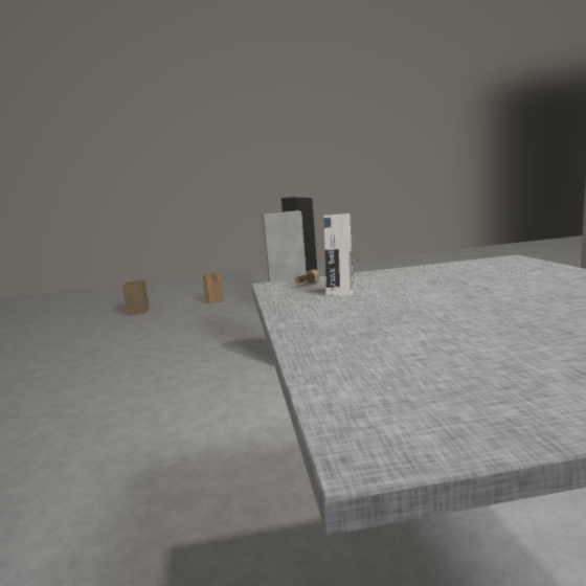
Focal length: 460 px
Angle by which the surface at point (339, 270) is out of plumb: 24 deg
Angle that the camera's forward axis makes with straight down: 77 deg
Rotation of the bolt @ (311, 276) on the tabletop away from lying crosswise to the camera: 40 deg
